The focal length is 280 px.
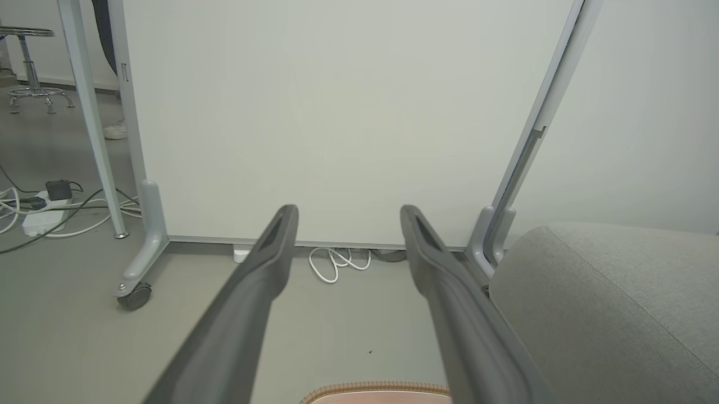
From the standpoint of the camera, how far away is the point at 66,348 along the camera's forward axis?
50.4 cm

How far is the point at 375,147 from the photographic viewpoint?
0.708m

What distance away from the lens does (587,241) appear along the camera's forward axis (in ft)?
1.674

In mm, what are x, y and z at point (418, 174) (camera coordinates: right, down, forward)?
(166, -56, 761)

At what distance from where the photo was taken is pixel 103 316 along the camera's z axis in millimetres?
581

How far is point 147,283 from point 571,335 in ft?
2.889

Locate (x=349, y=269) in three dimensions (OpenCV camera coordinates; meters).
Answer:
(-0.028, 0.231, 0.846)

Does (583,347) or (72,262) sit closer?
(583,347)

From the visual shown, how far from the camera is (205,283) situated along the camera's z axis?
70.9cm

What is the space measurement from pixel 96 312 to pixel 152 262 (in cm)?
14.6

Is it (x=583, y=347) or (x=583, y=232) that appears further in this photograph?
(x=583, y=232)

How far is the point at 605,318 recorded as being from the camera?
15.84 inches

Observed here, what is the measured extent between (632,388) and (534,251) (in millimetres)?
264

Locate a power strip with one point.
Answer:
[40,216]

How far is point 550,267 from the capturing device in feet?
1.689

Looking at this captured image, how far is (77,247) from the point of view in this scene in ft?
2.427

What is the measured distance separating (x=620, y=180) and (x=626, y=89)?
0.311 meters
